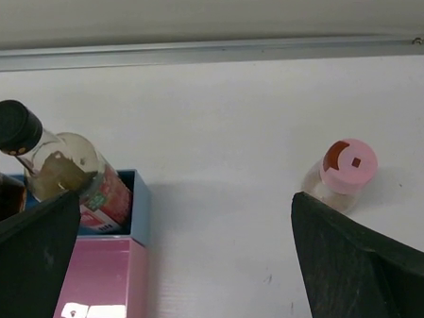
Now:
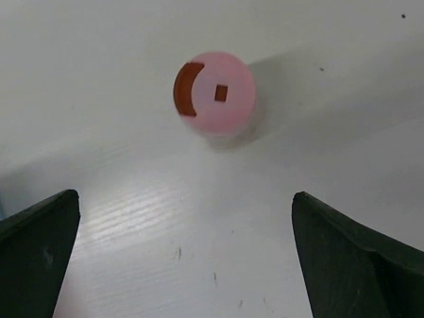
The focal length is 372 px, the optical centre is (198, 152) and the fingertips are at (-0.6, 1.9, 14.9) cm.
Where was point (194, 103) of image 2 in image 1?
[338, 162]
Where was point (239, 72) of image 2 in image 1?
[369, 154]
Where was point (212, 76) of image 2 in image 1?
[352, 152]
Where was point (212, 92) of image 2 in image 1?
[351, 160]
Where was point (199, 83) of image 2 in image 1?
[344, 153]
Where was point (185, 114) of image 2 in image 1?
[331, 167]
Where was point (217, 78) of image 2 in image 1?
[356, 154]
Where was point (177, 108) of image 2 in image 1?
[327, 162]
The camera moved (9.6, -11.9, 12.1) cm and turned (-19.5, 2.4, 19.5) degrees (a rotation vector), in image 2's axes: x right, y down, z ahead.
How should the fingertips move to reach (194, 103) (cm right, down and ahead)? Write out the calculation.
Same point in image 1: (338, 162)
Lens distortion: small
Corrected for the turn = (338, 162) rotated by (19.5, -2.4, -19.5) degrees = (303, -14)
Parallax in y = -14 - 103 = -117 px
Pixels from centre = -14 - 152 = -166 px
Depth = (focal length · move down - pixels from centre · move ahead) / parallax = (372 · (-11.9) - (-166) · 12.1) / (-117) = (-4426.8 - (-2008.6)) / (-117) = -2418.2 / (-117) = 20.7 cm
Right of the camera = (x - centre x) · depth / focal length = (194 - 198) · 20.7 / 372 = -0.2 cm
Down from the camera = (y - centre y) · depth / focal length = (103 - 152) · 20.7 / 372 = -2.7 cm
Offset = (right, down, depth) - fingertips = (-0.2, -2.7, 20.7) - (-0.6, 1.9, 14.9) = (0.4, -4.6, 5.8) cm
Between the fingers? no
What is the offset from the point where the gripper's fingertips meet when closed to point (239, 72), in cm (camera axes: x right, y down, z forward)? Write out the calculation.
Same point in image 1: (369, 154)
Lens distortion: small
Corrected for the turn = (369, 154) rotated by (19.5, -2.4, -19.5) degrees = (332, -34)
Parallax in y = -34 - 72 = -106 px
Pixels from centre = -34 - 152 = -186 px
Depth = (focal length · move down - pixels from centre · move ahead) / parallax = (372 · (-11.9) - (-186) · 12.1) / (-106) = (-4426.8 - (-2250.6)) / (-106) = -2176.2 / (-106) = 20.5 cm
Right of the camera = (x - centre x) · depth / focal length = (239 - 198) · 20.5 / 372 = 2.3 cm
Down from the camera = (y - centre y) · depth / focal length = (72 - 152) · 20.5 / 372 = -4.4 cm
Offset = (right, down, depth) - fingertips = (2.3, -4.4, 20.5) - (-0.6, 1.9, 14.9) = (2.9, -6.3, 5.6) cm
Between the fingers? no
